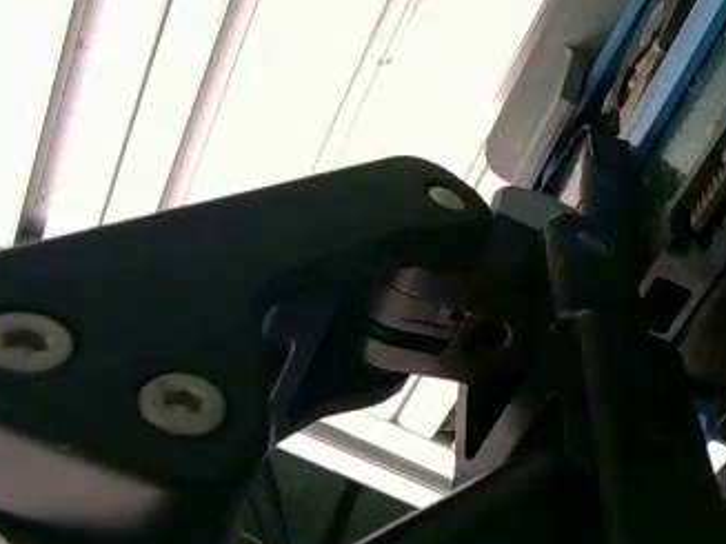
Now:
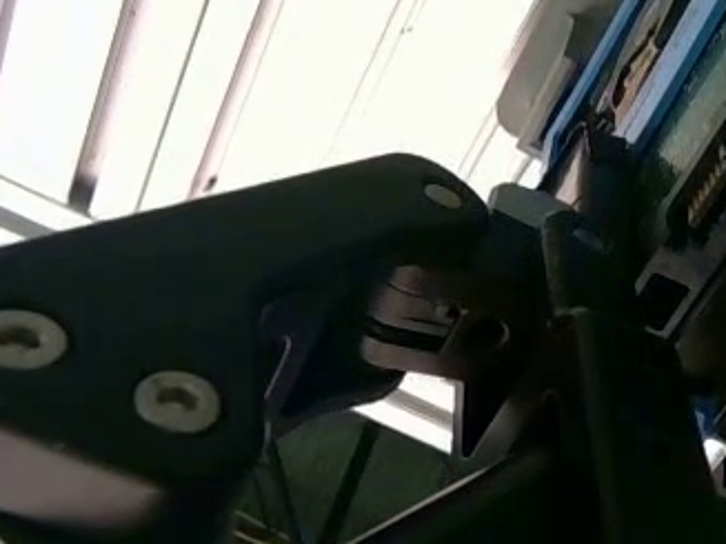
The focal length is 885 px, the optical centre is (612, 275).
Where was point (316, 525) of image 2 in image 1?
[315, 536]
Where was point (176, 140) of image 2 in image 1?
[131, 181]
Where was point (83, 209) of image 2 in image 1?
hidden
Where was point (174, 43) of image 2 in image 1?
[126, 75]
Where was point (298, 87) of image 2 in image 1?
[265, 124]
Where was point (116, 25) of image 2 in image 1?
[61, 55]
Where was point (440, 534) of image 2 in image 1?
on the gripper
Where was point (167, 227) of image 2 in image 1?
on the gripper
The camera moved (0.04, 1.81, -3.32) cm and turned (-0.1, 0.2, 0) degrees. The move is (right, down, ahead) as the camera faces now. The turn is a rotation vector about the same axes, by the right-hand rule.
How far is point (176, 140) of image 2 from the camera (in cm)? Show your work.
Match in image 1: (131, 181)
Lens distortion: small
With the camera's turn undone = (131, 181) rotated by (0.1, -0.2, 0) degrees = (127, 179)
Disparity in x = 127 - 176 = -49 px
Pixels from centre = 127 - 612 = -485 px
Depth = (focal length * move right - pixels from centre * move ahead) / disparity = (885 * 0.04 - (-485) * (-3.32)) / (-49) = (35.4 - 1610.2) / (-49) = -1574.8 / (-49) = 32.1 cm
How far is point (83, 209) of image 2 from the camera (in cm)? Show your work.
Match in image 1: hidden, so can't triangulate
Depth ~ 33.8 cm
